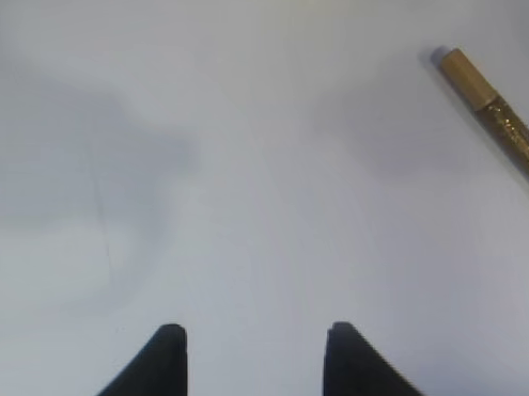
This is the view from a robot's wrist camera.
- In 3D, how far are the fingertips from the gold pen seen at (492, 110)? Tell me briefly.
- Straight-line range from the fingertips to the gold pen seen at (492, 110): 7.9 inches.
